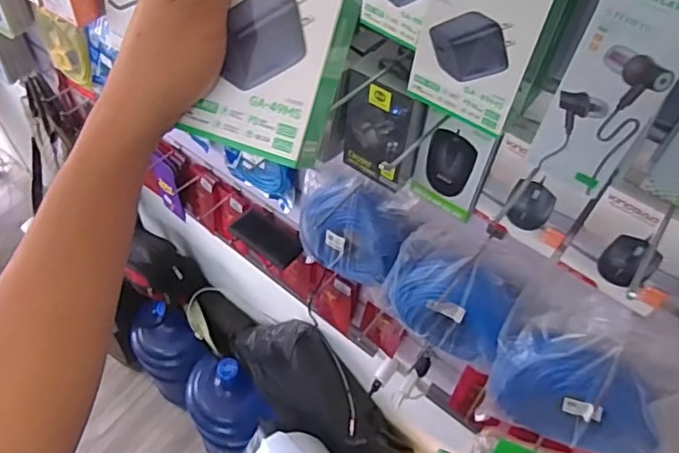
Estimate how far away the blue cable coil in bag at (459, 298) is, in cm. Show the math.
Opposite edges: (394, 261), (507, 316)
True size: about 16.6 cm
Size in the image = sqrt((507 - 394)^2 + (316 - 261)^2) = 126 px
Focal length: about 550 px
Depth = focal length * true size / size in the image = 550 * 16.6 / 126 = 72.5 cm
